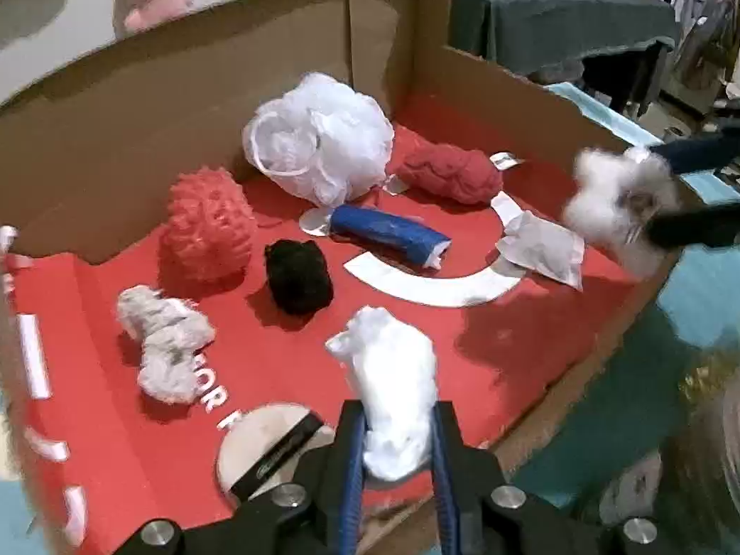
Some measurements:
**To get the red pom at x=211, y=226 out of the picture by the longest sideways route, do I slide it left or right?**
right

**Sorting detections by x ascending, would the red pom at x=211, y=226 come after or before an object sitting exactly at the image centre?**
before

